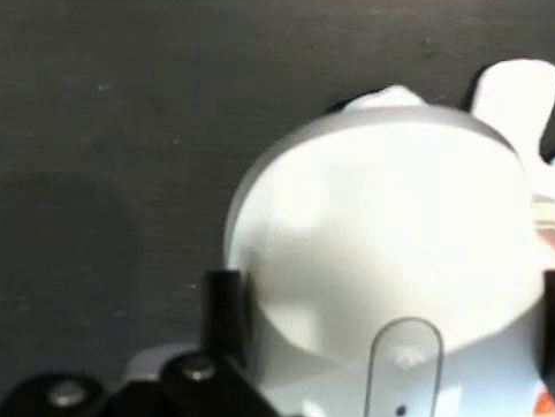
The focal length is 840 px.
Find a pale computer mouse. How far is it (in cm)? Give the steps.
Position in the image: (382, 245)
Edge pixels: (249, 301), (540, 301)
Span in the image = 540 - 249 = 291 px
Physical span ≈ 5.3 cm
Depth = focal length · physical span / span in the image = 840 · 5.3 / 291 = 15.3 cm
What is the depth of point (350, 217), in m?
0.15
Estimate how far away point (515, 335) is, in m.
0.15
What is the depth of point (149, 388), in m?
0.13
